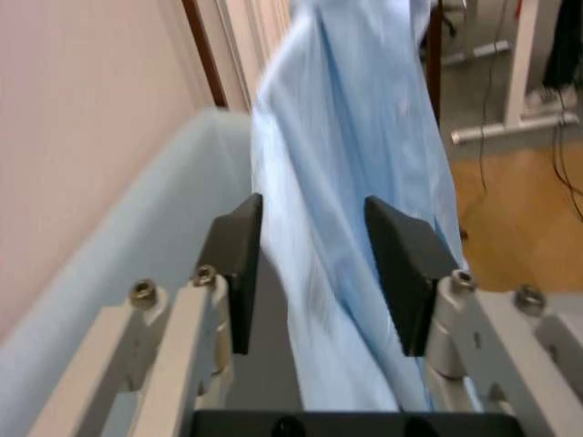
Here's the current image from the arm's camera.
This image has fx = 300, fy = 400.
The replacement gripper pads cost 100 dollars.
1. What's the distance from my viewpoint to the surface at (567,270)?
3.5 feet
2. Range to the wooden floor @ (519,218)?
4.1 feet
3. Compute the norm of the vector from the surface at (494,156) to the wooden floor @ (519,218).
1.2 feet
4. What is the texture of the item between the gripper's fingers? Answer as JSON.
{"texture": "wrinkled, with soft folds"}
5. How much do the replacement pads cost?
100 dollars
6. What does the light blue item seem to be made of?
It seems to be made of thin fabric.
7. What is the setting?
Indoor room
